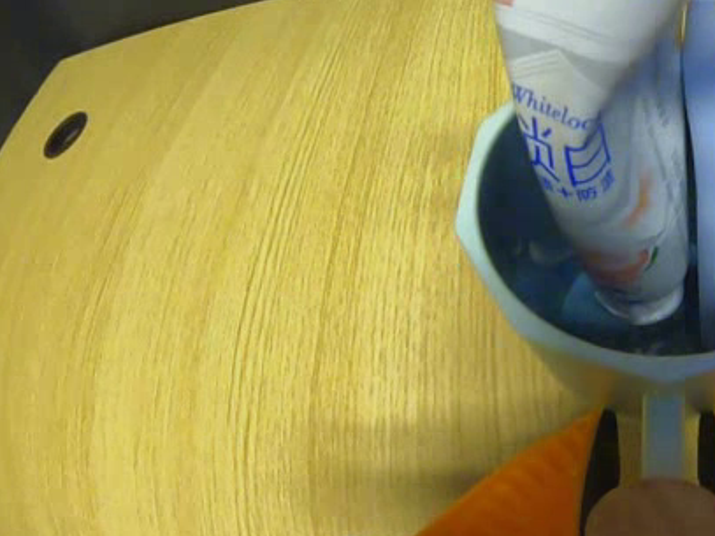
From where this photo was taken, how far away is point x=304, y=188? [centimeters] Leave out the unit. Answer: 29.4
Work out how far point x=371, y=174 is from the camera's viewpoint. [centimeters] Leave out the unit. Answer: 28.1
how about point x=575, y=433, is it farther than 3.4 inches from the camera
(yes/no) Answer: yes
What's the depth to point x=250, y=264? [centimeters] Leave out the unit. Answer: 28.3
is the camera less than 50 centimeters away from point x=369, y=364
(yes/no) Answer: yes
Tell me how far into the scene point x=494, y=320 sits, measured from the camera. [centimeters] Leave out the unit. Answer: 21.7
